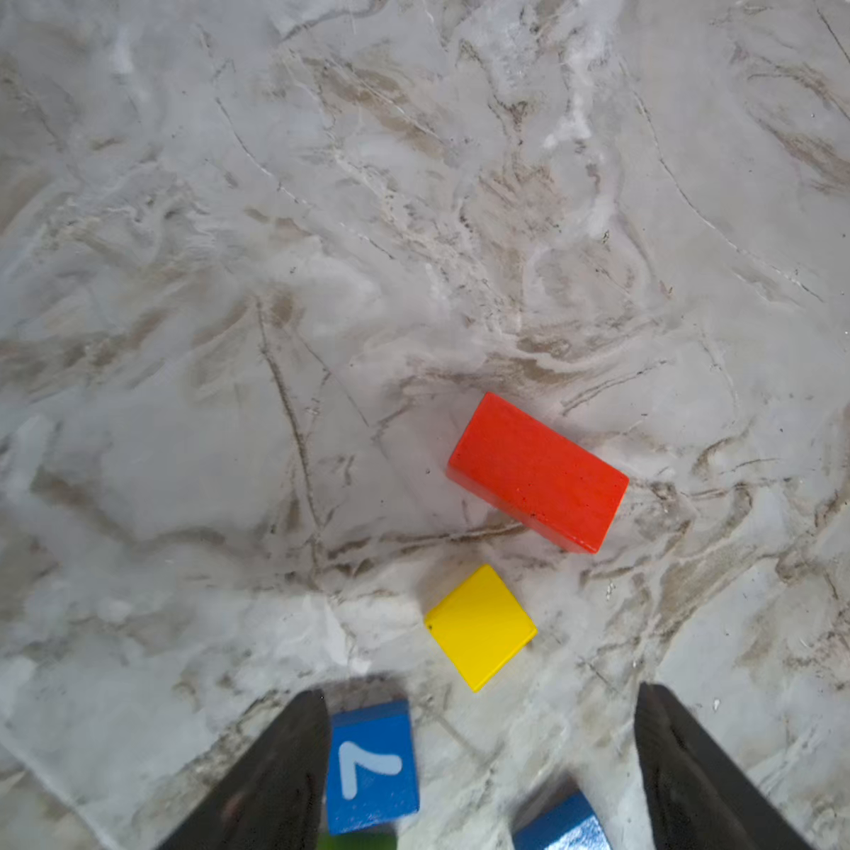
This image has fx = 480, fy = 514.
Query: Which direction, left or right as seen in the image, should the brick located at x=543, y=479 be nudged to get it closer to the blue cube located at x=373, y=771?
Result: left
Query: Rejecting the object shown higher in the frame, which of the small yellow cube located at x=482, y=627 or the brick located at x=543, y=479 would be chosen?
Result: the small yellow cube
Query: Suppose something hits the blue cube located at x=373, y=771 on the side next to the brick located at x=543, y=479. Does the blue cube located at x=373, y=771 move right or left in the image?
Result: left
